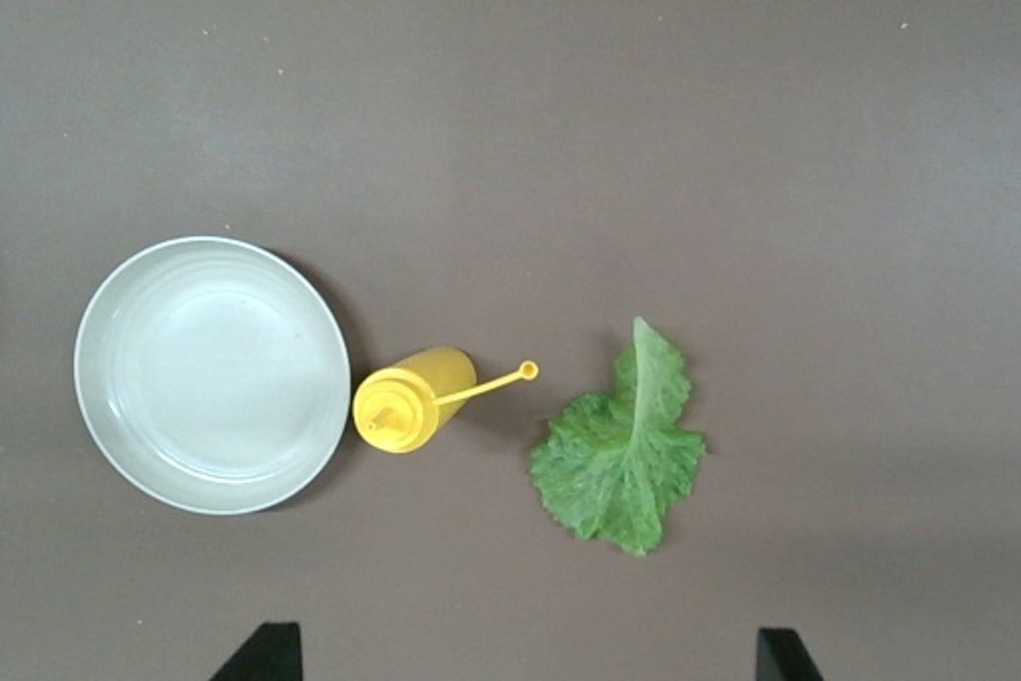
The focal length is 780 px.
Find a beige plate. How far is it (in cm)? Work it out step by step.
Pixel: (213, 375)
Edges: (112, 275), (314, 477)
Apparent span = √((314 - 112)² + (477 - 275)²) = 286 px
Real span ≈ 20.1 cm
Depth = focal length × real span / apparent span = 780 × 20.1 / 286 = 54.8 cm
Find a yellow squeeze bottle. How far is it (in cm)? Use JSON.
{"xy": [407, 405], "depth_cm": 41.3}
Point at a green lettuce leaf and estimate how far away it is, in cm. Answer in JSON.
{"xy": [623, 451], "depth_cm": 54.1}
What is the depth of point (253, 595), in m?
0.592
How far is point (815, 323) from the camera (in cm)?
55.2
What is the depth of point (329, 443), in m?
0.552
